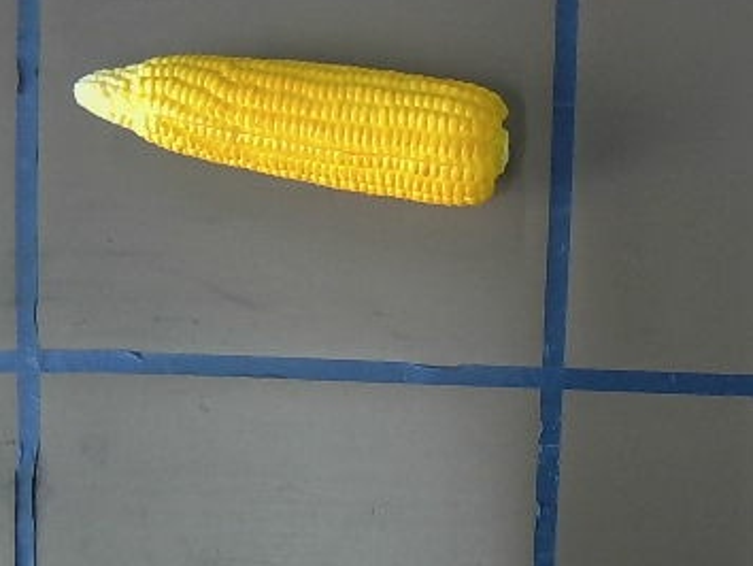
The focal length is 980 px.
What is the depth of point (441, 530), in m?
0.449
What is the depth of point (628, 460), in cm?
44.3
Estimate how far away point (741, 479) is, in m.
0.441
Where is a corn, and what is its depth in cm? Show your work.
Location: (341, 126)
Edge pixels: (75, 85), (506, 152)
Apparent size = √((506 − 75)² + (152 − 85)²) = 436 px
True size ≈ 18.4 cm
Distance from the camera = focal length × true size / apparent size = 980 × 18.4 / 436 = 41.4 cm
